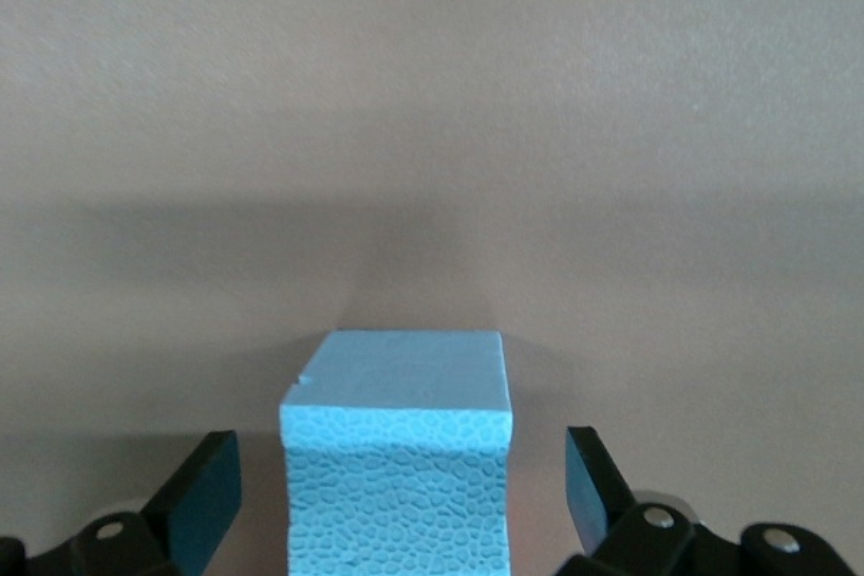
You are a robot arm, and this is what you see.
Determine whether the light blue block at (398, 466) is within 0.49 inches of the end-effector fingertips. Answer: No.
